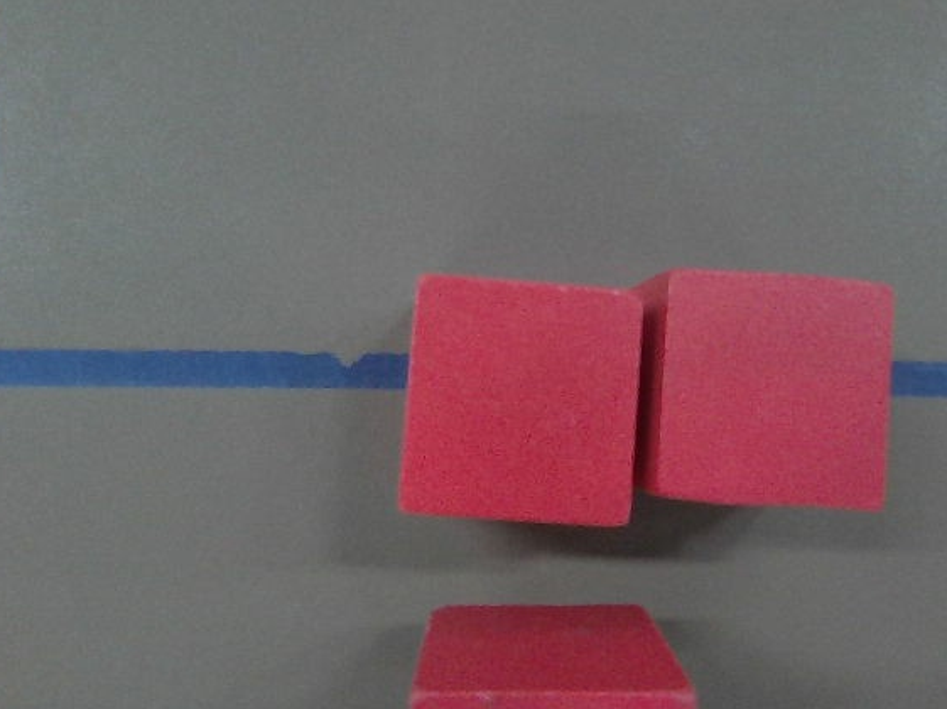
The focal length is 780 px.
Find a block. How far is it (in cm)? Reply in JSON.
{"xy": [524, 368], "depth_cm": 17.2}
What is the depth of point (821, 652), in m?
0.220
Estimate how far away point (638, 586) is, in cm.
21.8
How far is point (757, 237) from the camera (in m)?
0.227
